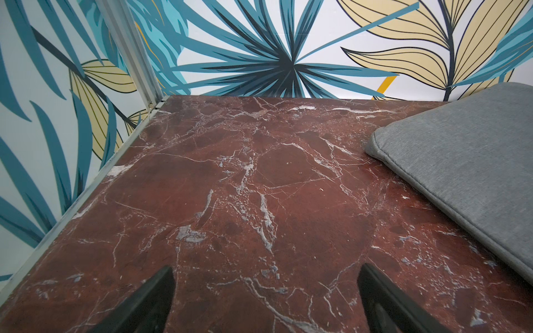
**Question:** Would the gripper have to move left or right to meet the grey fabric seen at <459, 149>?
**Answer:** Right.

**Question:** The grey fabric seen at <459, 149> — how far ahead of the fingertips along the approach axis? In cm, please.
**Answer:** 15.1 centimetres.

